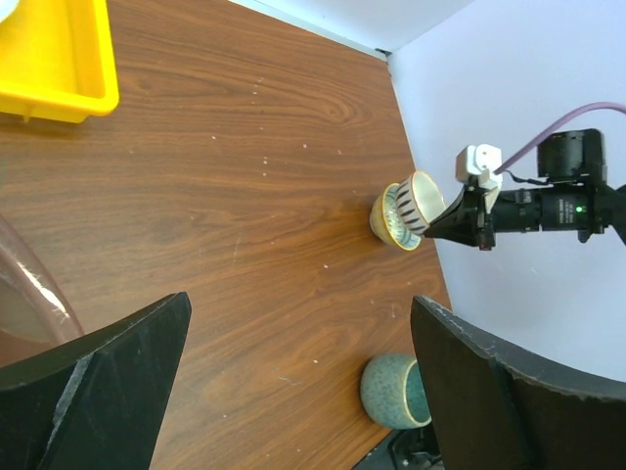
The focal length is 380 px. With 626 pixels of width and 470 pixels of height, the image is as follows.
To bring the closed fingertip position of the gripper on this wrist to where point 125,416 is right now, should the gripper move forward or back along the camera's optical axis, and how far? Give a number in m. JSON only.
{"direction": "back", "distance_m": 0.051}

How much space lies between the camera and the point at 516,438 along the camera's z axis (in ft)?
0.233

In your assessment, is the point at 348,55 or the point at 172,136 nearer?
the point at 172,136

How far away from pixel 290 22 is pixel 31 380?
2.347 ft

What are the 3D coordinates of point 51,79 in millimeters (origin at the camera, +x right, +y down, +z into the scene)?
(-258, -152, 363)

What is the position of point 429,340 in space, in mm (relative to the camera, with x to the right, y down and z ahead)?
(36, 33, 122)

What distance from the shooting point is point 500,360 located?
8.2cm

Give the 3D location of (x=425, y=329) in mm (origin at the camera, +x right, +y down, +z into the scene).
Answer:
(36, 30, 127)

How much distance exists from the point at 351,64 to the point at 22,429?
0.810 metres

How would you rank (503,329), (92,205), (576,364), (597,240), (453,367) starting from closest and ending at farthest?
(453,367) → (92,205) → (597,240) → (576,364) → (503,329)

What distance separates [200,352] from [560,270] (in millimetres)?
705

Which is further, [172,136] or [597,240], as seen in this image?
[597,240]

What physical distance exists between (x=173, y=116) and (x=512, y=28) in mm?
694

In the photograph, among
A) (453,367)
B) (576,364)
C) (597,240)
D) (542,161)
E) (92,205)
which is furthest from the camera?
(576,364)

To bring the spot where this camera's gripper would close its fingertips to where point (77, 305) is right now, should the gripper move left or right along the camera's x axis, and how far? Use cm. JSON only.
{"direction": "left", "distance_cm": 21.1}

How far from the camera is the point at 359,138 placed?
2.386 ft

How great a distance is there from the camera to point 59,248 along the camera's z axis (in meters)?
0.341

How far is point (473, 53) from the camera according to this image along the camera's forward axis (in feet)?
2.661

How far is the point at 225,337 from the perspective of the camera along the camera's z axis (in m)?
0.441

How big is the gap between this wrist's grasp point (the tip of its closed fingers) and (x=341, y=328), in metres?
0.450

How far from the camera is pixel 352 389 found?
22.45 inches

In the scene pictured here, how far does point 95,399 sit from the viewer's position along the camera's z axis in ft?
0.275

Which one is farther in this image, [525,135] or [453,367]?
[525,135]

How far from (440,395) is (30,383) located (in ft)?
0.331

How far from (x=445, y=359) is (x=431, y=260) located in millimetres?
751

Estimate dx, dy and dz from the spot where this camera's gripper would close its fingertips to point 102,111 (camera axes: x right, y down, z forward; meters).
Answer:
(-0.184, -0.137, 0.186)

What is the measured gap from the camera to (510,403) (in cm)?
7.4
